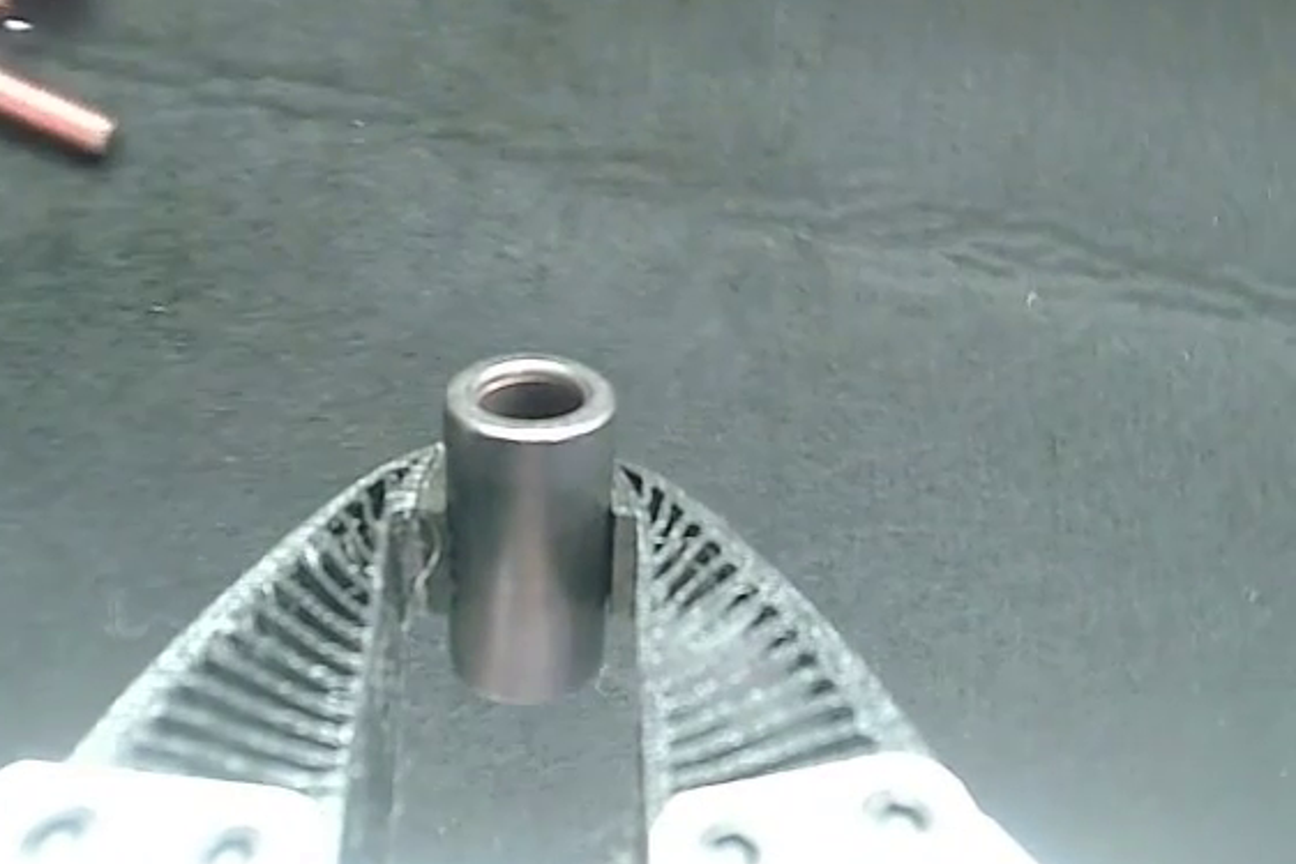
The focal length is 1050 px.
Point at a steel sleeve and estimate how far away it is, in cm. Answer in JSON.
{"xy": [531, 579], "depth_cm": 11.8}
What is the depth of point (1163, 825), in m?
0.26
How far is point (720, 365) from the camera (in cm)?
25.9
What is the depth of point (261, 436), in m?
0.23
